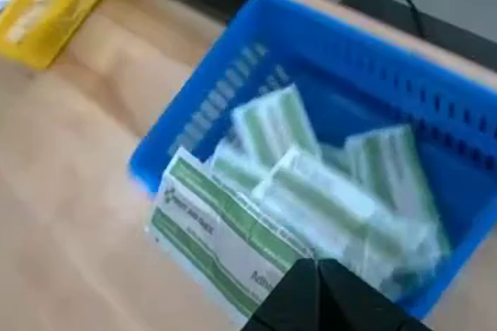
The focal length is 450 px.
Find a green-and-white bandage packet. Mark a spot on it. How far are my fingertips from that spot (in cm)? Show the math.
Where the fingertips would meet: pixel (322, 276), depth ≈ 10.9 cm
Green-and-white bandage packet: pixel (272, 125), depth ≈ 22.5 cm
Forward = object depth − fingertip depth = 22.5 − 10.9 = 11.6 cm
Right of the fingertips ≈ -1.4 cm
Down from the fingertips ≈ -5.5 cm
Distance = √(forward² + right² + down²) = √(11.6² + (-1.4)² + (-5.5)²) = 12.9 cm
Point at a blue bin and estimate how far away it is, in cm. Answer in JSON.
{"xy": [371, 86], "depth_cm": 22.1}
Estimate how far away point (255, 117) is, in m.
0.23
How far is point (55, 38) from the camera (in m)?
0.35
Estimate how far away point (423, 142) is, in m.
0.22
